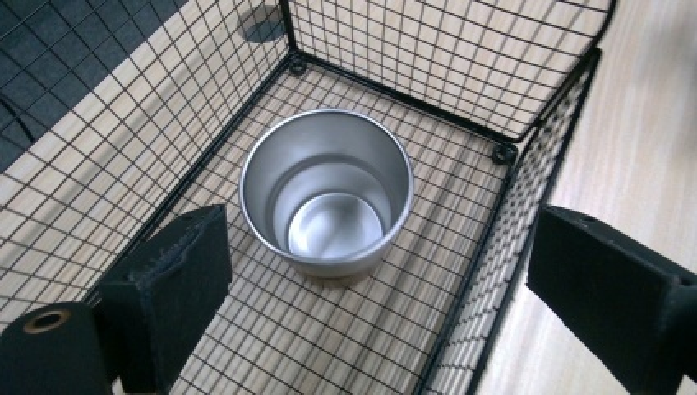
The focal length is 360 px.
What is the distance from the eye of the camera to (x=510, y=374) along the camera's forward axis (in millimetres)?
211

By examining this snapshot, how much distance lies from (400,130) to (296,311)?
0.155 metres

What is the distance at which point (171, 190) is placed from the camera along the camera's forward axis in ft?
0.832

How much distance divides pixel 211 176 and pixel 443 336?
0.195 metres

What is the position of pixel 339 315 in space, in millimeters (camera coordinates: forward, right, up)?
(225, -6, -74)

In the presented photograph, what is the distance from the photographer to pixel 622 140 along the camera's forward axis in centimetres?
27.6

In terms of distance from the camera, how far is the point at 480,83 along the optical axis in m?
0.301

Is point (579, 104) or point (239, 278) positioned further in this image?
point (239, 278)

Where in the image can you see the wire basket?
(525,198)

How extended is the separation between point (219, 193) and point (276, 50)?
143 millimetres

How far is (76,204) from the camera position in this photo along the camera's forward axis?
25.9 cm

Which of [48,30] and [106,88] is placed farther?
[48,30]

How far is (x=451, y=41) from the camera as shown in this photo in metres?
0.322

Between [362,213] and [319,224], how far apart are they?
3.0cm

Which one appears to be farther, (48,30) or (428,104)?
(48,30)

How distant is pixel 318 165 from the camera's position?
0.706ft

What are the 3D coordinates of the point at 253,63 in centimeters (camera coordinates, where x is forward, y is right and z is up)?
(31.3, -8.3, 11.8)

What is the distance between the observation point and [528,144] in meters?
0.249
